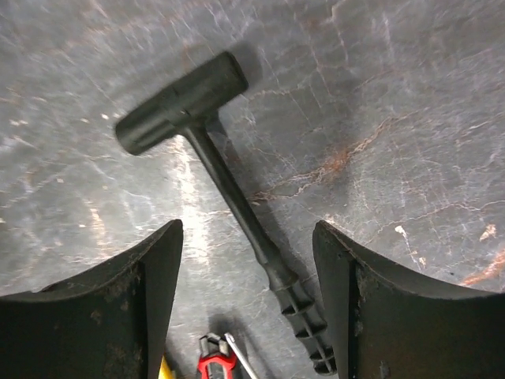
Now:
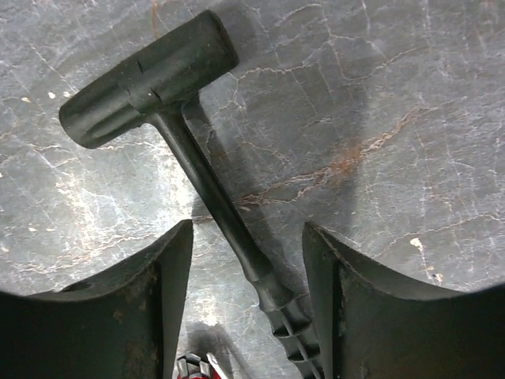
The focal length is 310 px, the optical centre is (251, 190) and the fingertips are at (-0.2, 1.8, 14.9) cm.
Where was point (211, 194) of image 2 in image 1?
[229, 191]
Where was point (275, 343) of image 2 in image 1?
[284, 326]
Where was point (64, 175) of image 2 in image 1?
[110, 180]
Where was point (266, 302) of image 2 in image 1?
[274, 281]
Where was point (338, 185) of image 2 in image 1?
[331, 181]
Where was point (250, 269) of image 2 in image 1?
[261, 253]
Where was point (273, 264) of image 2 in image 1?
[280, 251]
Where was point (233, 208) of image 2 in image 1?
[246, 203]
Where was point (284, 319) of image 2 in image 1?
[290, 298]
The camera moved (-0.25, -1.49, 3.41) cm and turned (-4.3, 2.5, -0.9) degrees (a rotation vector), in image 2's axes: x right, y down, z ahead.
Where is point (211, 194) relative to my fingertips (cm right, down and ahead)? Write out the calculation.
Match in image 1: (229, 191)
Lens distortion: small
Corrected for the turn = (229, 191) rotated by (4.3, -2.5, 0.9) degrees = (215, 167)
Disparity in y = 167 − 194 = -27 px
Pixels from centre = 167 − 190 = -23 px
Depth = (focal length × move down − pixels from centre × move ahead) / disparity = (310 × (-1.49) − (-23) × 3.41) / (-27) = (-461.9 − (-78.43)) / (-27) = -383.47 / (-27) = 14.2 cm
Right of the camera = (x − centre x) × depth / focal length = (211 − 251) × 14.2 / 310 = -1.8 cm
Down from the camera = (y − centre y) × depth / focal length = (194 − 190) × 14.2 / 310 = 0.2 cm
From the fingertips = (right, down, depth) − fingertips = (-1.8, 0.2, 14.2) − (-0.2, 1.8, 14.9) = (-1.6, -1.6, -0.7) cm
Between the fingers? maybe
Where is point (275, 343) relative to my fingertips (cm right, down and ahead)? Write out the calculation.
Match in image 1: (284, 326)
Lens distortion: small
Corrected for the turn = (284, 326) rotated by (4.3, -2.5, 0.9) degrees = (268, 299)
Disparity in y = 299 − 343 = -44 px
Pixels from centre = 299 − 190 = 109 px
Depth = (focal length × move down − pixels from centre × move ahead) / disparity = (310 × (-1.49) − 109 × 3.41) / (-44) = (-461.9 − 371.69) / (-44) = -833.59 / (-44) = 18.9 cm
Right of the camera = (x − centre x) × depth / focal length = (275 − 251) × 18.9 / 310 = 1.5 cm
Down from the camera = (y − centre y) × depth / focal length = (343 − 190) × 18.9 / 310 = 9.3 cm
From the fingertips = (right, down, depth) − fingertips = (1.5, 9.3, 18.9) − (-0.2, 1.8, 14.9) = (1.7, 7.5, 4.0) cm
Between the fingers? no
